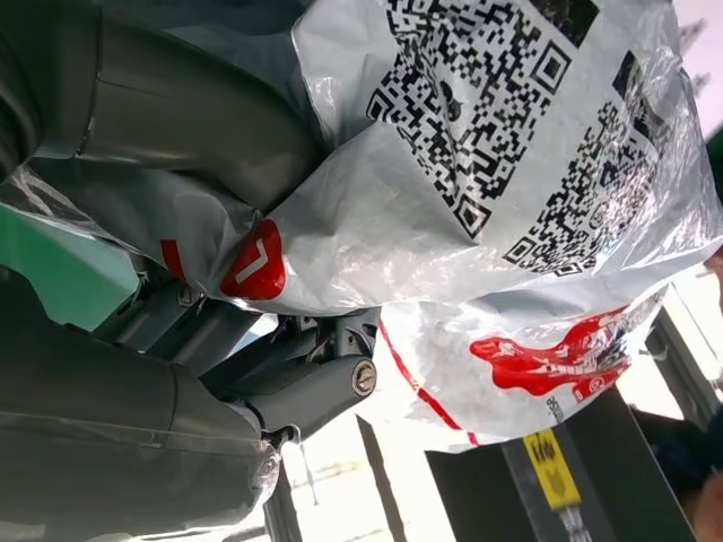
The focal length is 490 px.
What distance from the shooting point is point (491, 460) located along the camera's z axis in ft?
0.989

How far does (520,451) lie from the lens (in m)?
0.302

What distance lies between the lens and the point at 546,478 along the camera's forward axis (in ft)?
0.964

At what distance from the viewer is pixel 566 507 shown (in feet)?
0.940
